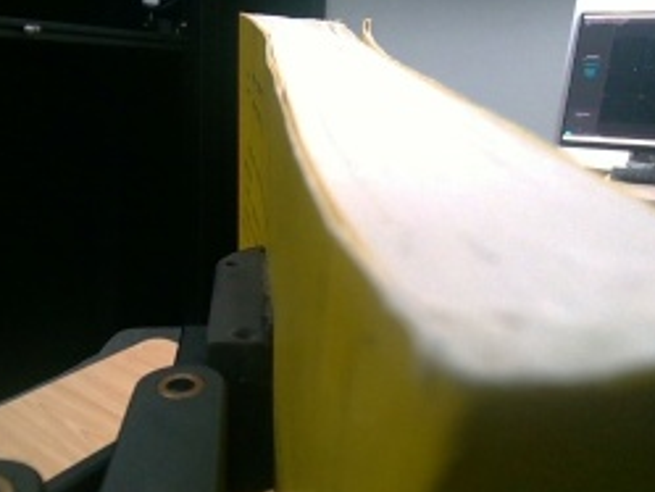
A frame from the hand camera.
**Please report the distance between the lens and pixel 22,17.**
about 119.7 cm

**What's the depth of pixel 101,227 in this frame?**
about 154.7 cm

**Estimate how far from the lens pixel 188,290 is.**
about 171.0 cm

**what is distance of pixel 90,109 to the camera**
about 142.3 cm

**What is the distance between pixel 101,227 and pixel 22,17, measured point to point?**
about 57.4 cm

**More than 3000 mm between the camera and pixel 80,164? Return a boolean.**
false

